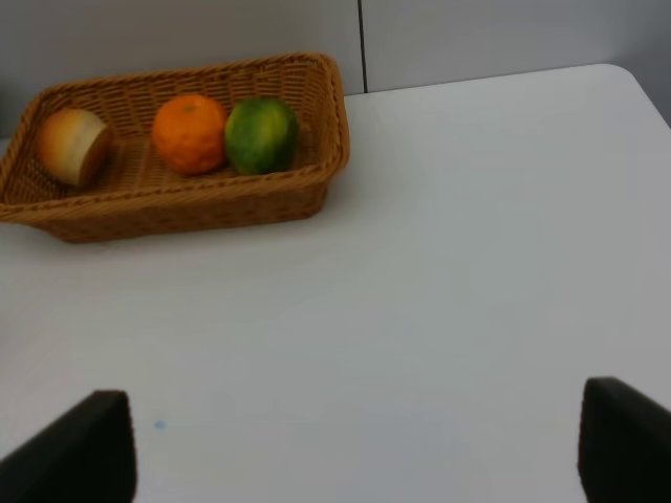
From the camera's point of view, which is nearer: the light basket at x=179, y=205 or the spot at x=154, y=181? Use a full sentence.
Between the light basket at x=179, y=205 and the spot at x=154, y=181, the one that comes first in depth is the light basket at x=179, y=205.
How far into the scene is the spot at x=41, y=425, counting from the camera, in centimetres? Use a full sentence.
In camera coordinates, the spot at x=41, y=425 has a depth of 43.8 cm.
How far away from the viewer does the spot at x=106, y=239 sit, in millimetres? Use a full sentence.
In this image, the depth of the spot at x=106, y=239 is roughly 560 mm.
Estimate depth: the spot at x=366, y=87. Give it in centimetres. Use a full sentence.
The spot at x=366, y=87 sits 69.6 cm from the camera.
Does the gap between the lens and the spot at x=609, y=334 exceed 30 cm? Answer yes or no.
yes
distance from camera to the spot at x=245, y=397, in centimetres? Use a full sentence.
The spot at x=245, y=397 appears at a camera distance of 43.9 cm.
